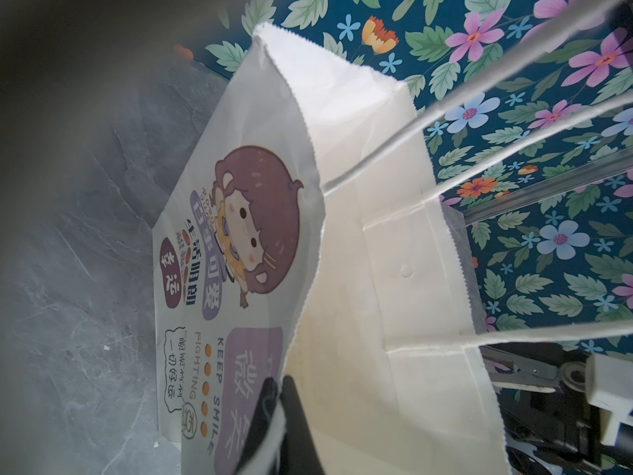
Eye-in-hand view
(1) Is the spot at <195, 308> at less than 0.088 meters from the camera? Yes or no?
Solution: No
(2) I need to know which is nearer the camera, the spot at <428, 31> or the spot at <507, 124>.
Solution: spot at <428, 31>
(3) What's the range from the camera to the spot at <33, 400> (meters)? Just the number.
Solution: 0.201
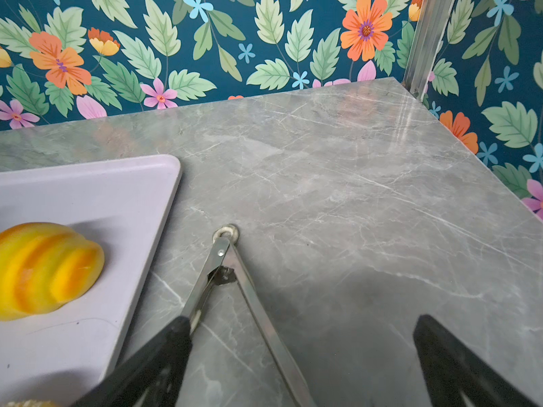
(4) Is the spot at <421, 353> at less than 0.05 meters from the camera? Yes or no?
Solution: No
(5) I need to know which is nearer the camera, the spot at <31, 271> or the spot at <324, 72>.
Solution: spot at <31, 271>
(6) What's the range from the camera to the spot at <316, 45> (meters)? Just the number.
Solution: 0.361
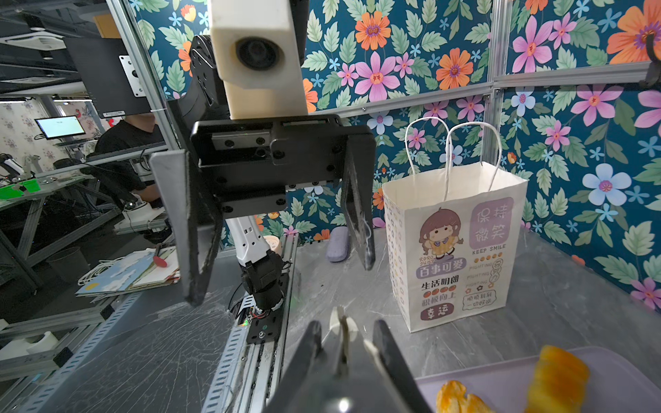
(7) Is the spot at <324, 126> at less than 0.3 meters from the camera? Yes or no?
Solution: Yes
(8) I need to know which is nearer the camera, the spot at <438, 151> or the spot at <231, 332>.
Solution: spot at <231, 332>
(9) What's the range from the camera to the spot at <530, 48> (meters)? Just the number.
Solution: 0.610
